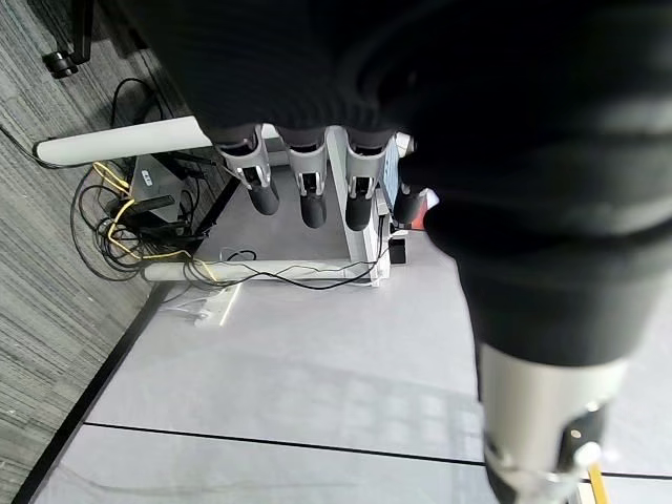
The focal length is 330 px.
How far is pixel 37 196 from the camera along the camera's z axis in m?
0.678

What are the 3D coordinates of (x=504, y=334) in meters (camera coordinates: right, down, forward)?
(0.036, 0.014, 0.073)

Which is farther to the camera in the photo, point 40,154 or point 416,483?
point 40,154

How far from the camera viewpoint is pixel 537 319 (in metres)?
0.065

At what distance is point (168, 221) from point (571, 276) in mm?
989

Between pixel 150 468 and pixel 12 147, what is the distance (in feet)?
2.198

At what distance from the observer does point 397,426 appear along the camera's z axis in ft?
1.983

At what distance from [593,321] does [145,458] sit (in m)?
0.780

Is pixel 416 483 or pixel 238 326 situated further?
pixel 238 326

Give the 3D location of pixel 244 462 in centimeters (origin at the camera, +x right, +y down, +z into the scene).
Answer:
(-17.9, 34.4, 59.6)

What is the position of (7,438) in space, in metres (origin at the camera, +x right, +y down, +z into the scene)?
(-0.651, 0.323, 0.628)

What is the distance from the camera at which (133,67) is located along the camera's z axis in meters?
0.893

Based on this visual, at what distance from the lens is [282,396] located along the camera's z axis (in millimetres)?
672

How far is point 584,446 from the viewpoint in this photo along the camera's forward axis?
0.298 feet

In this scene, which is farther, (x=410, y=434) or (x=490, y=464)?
(x=410, y=434)

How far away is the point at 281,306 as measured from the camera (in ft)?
2.768

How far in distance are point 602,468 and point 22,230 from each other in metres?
1.129

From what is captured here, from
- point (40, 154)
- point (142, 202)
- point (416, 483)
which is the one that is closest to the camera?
point (416, 483)

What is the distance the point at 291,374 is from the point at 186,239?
527 millimetres

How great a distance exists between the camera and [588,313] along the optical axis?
6.0cm

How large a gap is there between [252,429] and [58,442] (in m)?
0.415

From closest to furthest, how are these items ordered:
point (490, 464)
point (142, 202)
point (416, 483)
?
point (490, 464)
point (416, 483)
point (142, 202)

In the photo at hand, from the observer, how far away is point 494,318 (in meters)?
0.072
